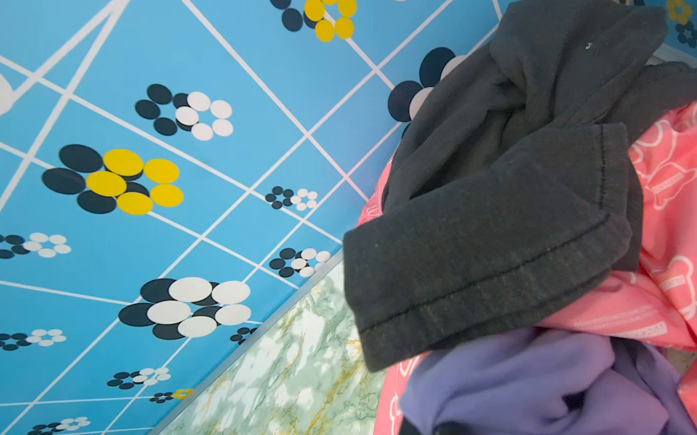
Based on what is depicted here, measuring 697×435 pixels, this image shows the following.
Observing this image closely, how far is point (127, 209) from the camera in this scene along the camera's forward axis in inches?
18.56

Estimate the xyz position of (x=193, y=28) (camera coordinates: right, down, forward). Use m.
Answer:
(-0.140, -0.168, 0.361)

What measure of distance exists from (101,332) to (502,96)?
648 mm

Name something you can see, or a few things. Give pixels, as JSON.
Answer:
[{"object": "lavender cloth", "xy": [553, 404]}]

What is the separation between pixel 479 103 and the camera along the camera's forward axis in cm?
32.1

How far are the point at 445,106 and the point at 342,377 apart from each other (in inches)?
13.87

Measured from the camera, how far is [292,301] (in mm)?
613

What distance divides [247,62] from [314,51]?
70 mm

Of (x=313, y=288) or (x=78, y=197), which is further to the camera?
(x=313, y=288)

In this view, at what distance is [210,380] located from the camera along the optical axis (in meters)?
0.687

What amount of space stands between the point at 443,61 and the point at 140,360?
2.211ft

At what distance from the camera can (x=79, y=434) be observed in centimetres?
74.4

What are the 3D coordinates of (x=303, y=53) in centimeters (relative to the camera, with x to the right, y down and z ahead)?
(-4.4, -16.9, 39.1)

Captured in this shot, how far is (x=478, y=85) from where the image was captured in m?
0.327

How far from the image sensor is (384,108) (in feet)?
1.487

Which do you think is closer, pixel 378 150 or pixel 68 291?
pixel 378 150

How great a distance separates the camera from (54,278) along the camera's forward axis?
51.3 centimetres
